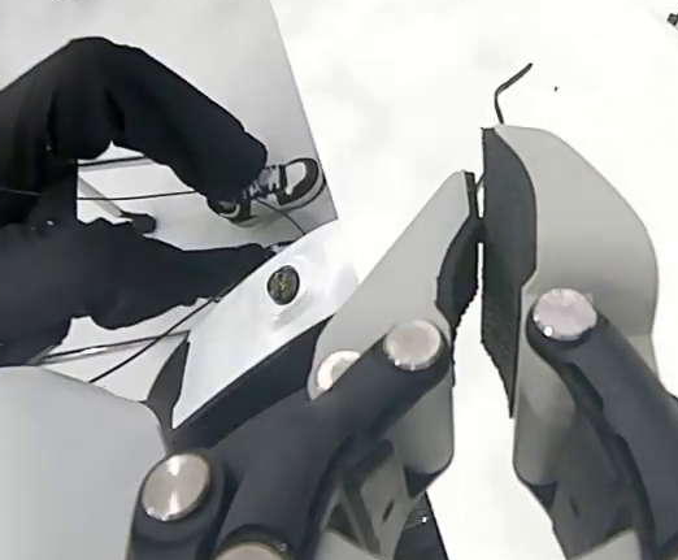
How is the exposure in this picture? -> Very bright, with washed-out whites.
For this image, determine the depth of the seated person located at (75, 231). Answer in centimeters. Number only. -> 92.2
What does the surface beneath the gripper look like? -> It is a plain, very bright white surface.
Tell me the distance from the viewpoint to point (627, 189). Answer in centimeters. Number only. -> 25.0
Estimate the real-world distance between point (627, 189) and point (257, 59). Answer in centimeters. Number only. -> 132.2
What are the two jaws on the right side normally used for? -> Gripping and picking up objects.
